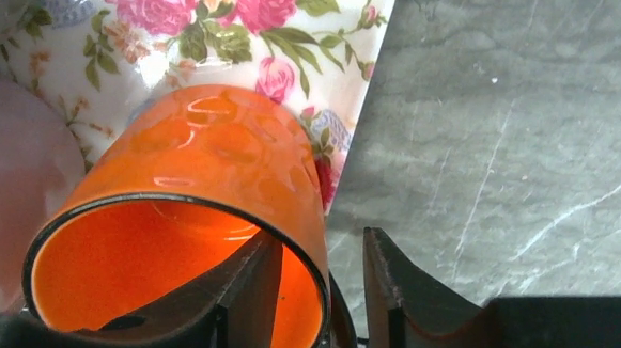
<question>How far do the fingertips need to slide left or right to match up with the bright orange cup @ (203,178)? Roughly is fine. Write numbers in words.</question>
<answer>Left three centimetres.</answer>
